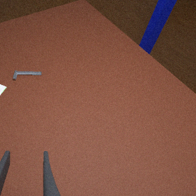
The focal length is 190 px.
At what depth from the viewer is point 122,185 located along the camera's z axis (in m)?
0.32

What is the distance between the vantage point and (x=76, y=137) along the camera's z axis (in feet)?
1.14

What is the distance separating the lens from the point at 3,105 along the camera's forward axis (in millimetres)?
355

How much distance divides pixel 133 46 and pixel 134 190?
0.34 meters

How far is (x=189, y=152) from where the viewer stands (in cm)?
37.3

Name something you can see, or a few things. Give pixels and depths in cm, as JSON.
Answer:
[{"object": "hex key", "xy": [25, 73], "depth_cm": 40.5}]

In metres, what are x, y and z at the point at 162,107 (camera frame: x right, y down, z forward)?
(0.121, 0.018, 0.421)

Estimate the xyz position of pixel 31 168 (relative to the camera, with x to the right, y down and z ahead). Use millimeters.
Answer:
(-112, 120, 299)

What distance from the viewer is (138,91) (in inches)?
17.11

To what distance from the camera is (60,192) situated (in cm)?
29.0

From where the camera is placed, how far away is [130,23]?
2.18 metres

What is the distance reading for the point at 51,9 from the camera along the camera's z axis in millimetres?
582
